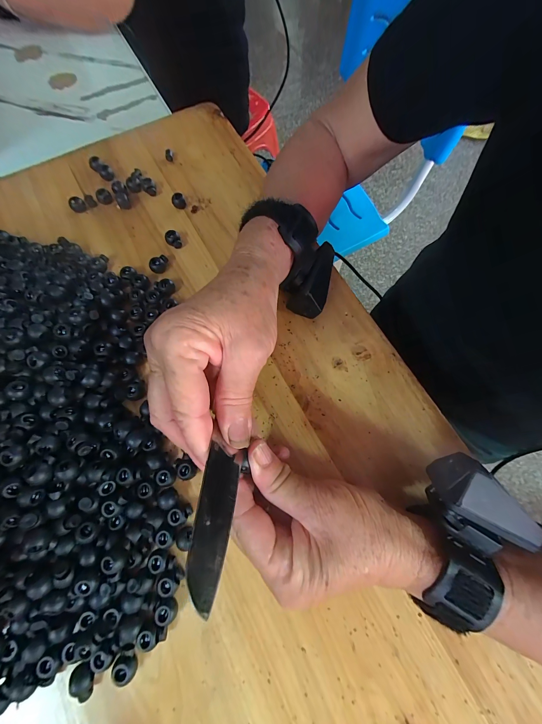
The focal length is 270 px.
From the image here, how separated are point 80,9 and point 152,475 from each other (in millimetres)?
696

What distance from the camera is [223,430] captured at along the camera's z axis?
6.34 inches

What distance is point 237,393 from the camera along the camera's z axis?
0.16 metres

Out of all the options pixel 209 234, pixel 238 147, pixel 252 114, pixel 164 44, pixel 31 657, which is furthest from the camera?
pixel 252 114

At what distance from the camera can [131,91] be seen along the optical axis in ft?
1.35

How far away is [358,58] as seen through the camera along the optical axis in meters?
0.62

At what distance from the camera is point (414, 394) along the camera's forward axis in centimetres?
24.7

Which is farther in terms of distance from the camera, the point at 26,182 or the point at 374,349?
the point at 26,182

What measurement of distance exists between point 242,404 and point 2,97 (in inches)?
24.03

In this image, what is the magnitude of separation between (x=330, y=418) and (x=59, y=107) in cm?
57.2

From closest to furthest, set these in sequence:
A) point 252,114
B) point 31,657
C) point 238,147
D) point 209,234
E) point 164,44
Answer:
1. point 31,657
2. point 209,234
3. point 238,147
4. point 164,44
5. point 252,114

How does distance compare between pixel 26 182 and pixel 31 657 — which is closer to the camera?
pixel 31 657

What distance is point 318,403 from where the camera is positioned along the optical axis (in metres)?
0.24

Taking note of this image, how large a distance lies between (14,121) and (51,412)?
47.2cm

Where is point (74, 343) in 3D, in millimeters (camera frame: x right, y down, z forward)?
(-171, -16, 236)

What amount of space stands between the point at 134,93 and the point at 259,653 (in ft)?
2.24

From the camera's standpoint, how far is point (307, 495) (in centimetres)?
15.7

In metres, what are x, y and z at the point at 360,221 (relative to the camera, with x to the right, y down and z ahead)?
(0.233, -0.366, 0.707)

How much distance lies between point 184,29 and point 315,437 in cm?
85.9

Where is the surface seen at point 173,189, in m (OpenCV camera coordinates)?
(-0.116, -0.204, 0.322)

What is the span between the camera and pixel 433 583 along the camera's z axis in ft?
0.50

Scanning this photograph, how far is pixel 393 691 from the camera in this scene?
0.602ft
